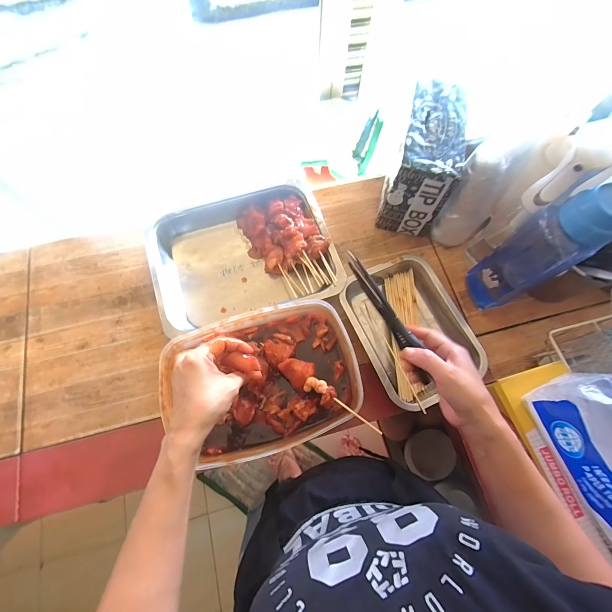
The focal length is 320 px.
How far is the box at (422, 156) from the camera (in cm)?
61.9
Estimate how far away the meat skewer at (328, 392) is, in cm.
45.5
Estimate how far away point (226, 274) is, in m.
0.589
